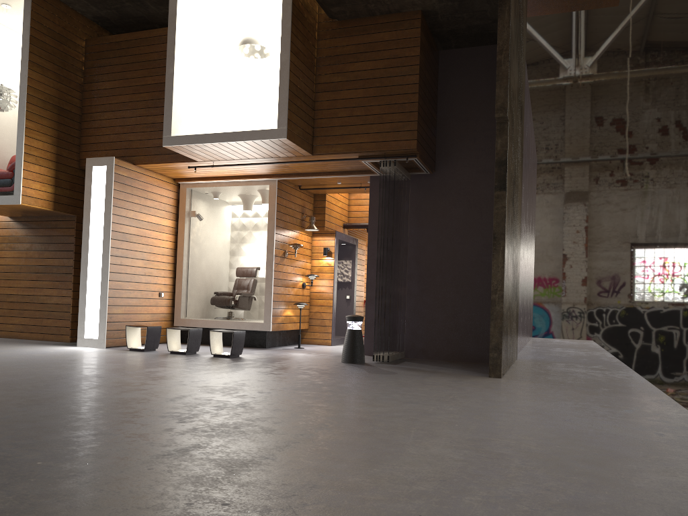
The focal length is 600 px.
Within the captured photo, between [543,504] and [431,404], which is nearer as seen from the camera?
[543,504]

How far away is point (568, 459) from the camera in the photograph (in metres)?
3.41

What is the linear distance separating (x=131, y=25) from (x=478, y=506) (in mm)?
10956

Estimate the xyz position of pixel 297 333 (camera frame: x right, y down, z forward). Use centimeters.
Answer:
(-93, 92, 1201)

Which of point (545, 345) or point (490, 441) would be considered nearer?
point (490, 441)

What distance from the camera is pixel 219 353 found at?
881 centimetres

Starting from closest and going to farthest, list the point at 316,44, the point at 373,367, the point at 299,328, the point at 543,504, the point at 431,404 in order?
the point at 543,504
the point at 431,404
the point at 373,367
the point at 316,44
the point at 299,328

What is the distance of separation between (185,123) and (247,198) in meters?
2.79

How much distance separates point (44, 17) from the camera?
31.7 ft

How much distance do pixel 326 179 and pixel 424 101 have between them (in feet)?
8.26

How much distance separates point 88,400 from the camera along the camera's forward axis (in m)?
4.73

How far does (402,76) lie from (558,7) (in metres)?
6.65

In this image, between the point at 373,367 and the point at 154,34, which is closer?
the point at 373,367

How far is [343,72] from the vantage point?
8.83 metres

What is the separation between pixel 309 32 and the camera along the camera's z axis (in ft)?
28.7

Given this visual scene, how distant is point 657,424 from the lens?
4.59 m

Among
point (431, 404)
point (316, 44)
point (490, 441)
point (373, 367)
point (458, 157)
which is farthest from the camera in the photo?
point (458, 157)

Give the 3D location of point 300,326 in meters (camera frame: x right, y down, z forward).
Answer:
(-0.80, 0.71, 11.04)

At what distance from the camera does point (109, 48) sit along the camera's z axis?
10306 millimetres

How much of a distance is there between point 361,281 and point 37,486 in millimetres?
12906

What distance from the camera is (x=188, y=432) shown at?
3.74 m

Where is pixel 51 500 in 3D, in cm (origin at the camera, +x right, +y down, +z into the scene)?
(-118, 86, 241)

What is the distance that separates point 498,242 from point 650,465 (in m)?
4.37
